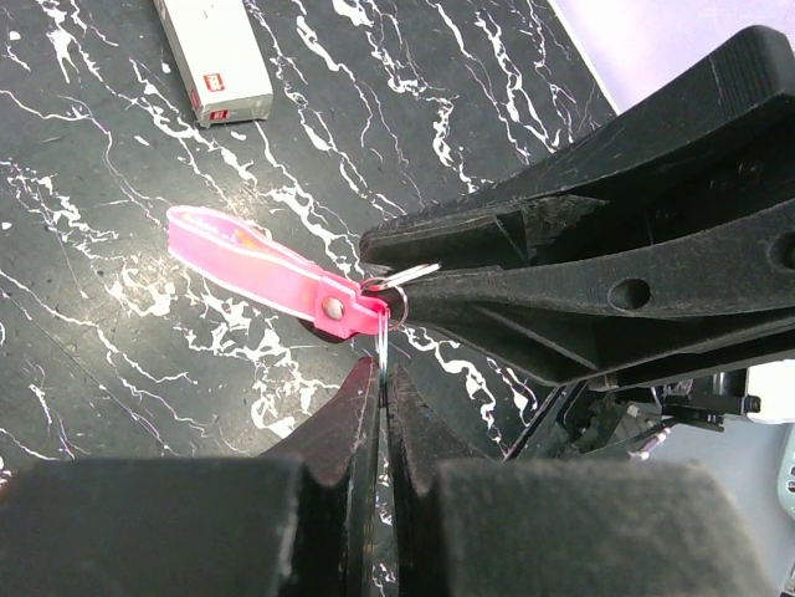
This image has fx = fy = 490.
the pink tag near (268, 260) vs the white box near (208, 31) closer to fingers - The pink tag.
